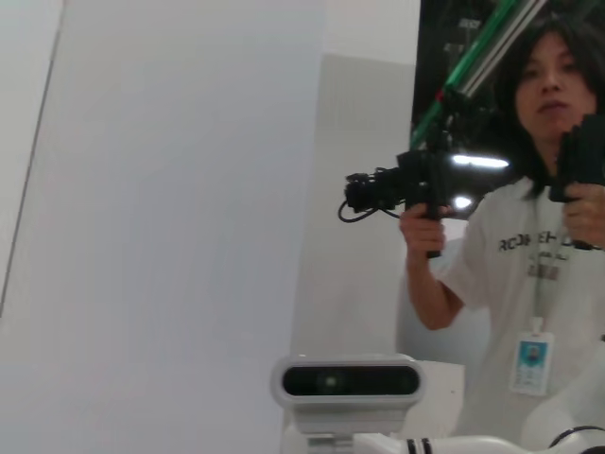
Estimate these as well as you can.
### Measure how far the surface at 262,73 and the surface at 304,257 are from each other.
845 millimeters

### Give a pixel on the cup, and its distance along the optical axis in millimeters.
not in view

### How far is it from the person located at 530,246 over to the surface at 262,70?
603 millimeters

